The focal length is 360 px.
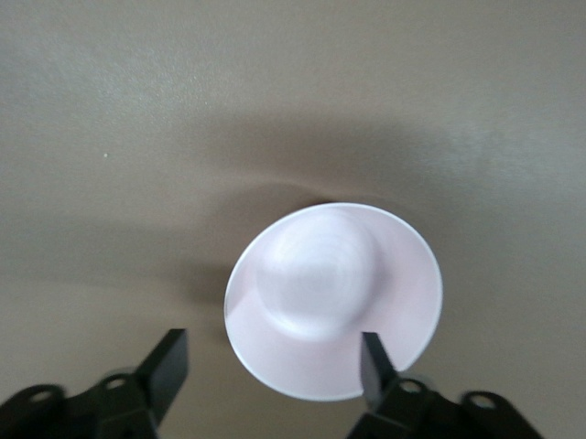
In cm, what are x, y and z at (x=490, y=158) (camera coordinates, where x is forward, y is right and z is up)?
(21.5, 11.9, 4.0)

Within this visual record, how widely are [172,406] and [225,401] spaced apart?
0.036 m

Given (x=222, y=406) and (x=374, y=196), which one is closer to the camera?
(x=374, y=196)

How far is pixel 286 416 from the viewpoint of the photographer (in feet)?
0.822

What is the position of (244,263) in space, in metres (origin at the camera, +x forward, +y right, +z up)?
(0.204, -0.029, -0.023)

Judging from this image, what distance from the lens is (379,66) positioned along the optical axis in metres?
0.194

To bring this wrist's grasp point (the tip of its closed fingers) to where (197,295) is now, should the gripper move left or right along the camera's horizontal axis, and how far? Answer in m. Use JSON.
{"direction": "left", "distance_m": 0.051}

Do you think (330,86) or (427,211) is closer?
(330,86)

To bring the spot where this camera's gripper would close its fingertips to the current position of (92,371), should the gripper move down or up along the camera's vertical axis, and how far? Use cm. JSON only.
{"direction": "down", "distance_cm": 3.3}

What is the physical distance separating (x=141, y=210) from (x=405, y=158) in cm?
15.6

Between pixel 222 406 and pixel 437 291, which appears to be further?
pixel 222 406

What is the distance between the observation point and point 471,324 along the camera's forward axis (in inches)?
9.69

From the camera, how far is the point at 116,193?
0.648 ft

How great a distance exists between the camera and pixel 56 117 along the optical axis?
18.4 cm

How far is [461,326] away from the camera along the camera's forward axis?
24.6 centimetres

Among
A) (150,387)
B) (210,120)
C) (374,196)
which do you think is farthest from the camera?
(374,196)

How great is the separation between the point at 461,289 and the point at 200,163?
18.7 cm

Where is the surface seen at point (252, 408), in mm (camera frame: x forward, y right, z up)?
(246, -30, -129)

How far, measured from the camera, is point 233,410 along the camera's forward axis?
0.801 feet

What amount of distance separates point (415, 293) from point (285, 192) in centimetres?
9.8

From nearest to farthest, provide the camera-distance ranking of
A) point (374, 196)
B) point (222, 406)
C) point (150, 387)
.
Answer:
point (150, 387)
point (374, 196)
point (222, 406)

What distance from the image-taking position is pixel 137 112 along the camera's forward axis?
7.39 inches

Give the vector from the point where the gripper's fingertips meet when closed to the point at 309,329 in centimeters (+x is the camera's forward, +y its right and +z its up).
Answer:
(6.6, 1.9, -0.7)

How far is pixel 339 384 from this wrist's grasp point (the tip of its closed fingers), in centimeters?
6.5

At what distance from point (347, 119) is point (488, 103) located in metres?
0.085

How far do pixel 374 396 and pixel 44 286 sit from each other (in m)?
0.196

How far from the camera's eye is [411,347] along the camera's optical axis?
0.205 meters
